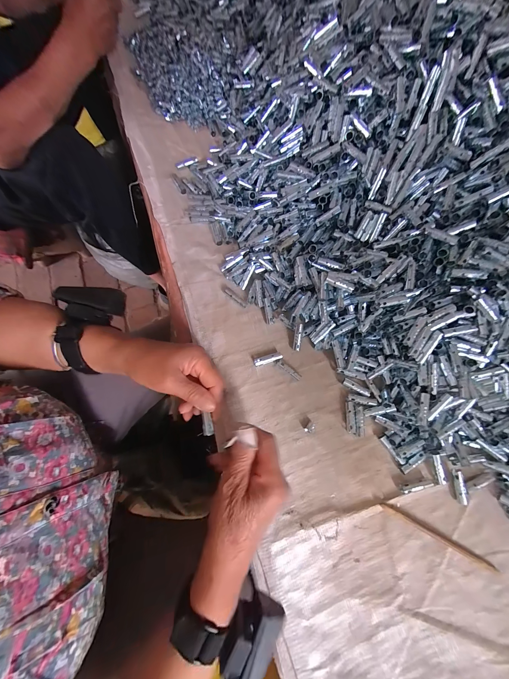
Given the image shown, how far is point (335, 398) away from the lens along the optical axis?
35.2 cm

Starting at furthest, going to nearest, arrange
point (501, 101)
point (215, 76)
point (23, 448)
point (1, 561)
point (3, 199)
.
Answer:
point (3, 199) > point (215, 76) > point (501, 101) > point (23, 448) > point (1, 561)

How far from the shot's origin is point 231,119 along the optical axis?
1.477 feet

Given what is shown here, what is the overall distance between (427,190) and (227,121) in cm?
35.9

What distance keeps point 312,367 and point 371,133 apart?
1.093 feet

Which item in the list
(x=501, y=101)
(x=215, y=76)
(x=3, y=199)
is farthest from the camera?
(x=3, y=199)

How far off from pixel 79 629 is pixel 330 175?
55.5 cm

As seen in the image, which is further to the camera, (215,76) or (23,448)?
(215,76)

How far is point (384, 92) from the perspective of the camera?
0.32 m

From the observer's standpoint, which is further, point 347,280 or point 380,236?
point 380,236

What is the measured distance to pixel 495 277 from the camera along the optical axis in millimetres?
310

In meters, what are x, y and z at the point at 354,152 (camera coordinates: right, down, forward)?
(0.143, -0.267, 0.359)

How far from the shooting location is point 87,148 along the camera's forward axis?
44.6 cm

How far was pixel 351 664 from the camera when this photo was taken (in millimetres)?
266

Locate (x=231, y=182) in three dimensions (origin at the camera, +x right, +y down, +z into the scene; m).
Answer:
(-0.036, -0.254, 0.413)

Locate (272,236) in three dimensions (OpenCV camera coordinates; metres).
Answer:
(0.028, -0.153, 0.378)

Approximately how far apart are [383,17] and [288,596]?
2.321 ft

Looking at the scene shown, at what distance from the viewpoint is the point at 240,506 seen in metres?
0.23

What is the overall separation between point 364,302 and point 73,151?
1.718ft

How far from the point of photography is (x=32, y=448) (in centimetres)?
23.9

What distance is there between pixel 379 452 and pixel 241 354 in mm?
223

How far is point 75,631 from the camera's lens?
22.1 centimetres
